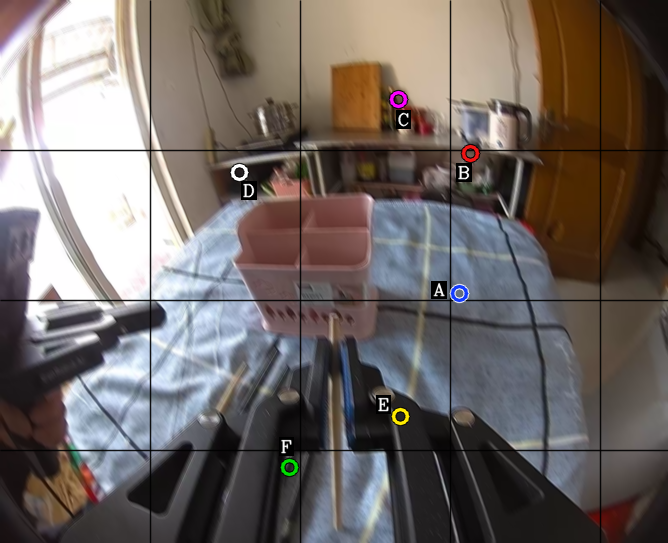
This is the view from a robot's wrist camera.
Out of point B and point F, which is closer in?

Point F

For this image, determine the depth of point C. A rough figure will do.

120cm

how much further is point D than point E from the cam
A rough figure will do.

143cm

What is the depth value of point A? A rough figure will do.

33cm

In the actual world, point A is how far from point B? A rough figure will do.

128cm

